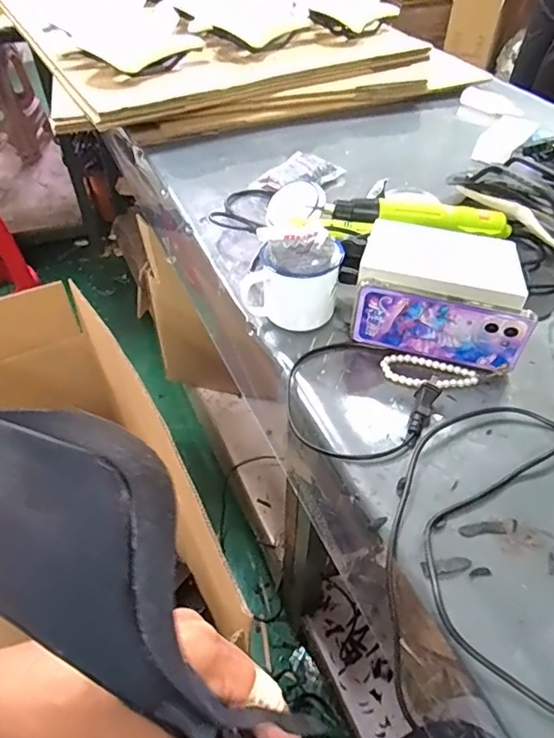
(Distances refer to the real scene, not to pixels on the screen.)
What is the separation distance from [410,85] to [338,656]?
42.99 inches

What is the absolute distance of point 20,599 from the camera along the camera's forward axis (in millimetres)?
184

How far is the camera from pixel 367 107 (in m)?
1.012

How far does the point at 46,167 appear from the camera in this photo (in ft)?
7.355

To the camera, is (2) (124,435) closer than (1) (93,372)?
Yes

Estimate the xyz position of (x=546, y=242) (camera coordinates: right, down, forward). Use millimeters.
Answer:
(360, -168, 694)

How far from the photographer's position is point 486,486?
1.452 ft

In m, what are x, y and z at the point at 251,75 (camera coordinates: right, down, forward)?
(-0.050, -0.571, 1.012)

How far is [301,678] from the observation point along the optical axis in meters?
1.071

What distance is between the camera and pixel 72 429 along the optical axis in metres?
0.159

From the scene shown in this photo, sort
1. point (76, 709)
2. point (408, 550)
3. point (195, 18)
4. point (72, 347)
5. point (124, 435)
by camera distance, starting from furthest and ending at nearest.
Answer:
point (72, 347) → point (195, 18) → point (408, 550) → point (76, 709) → point (124, 435)

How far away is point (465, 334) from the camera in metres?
0.513

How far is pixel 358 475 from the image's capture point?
0.459 m

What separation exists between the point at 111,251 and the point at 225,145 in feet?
4.181

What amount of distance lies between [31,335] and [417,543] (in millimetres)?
993

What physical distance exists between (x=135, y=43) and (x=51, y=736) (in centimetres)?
113.5

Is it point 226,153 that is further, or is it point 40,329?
point 40,329

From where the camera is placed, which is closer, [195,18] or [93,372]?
[195,18]

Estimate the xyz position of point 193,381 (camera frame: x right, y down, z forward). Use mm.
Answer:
(-228, 34, 1423)

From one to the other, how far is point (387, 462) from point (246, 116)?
0.738 m

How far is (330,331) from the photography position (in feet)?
1.981

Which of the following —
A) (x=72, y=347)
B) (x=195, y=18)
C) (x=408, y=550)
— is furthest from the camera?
(x=72, y=347)

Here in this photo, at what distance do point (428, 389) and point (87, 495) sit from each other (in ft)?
1.253
